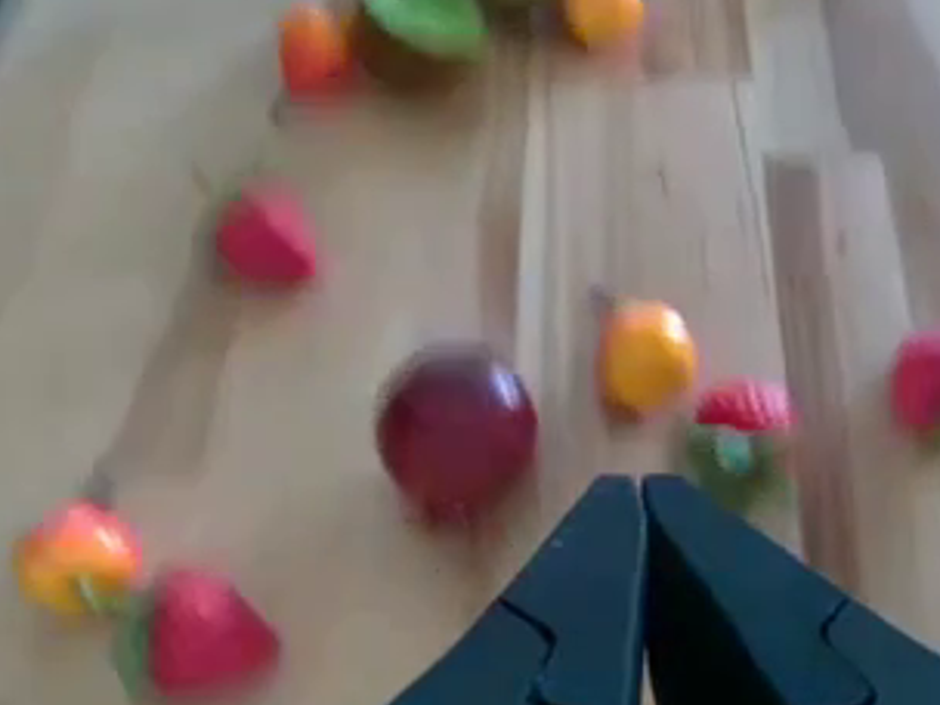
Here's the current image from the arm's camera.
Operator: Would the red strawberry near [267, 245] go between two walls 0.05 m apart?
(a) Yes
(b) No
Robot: a
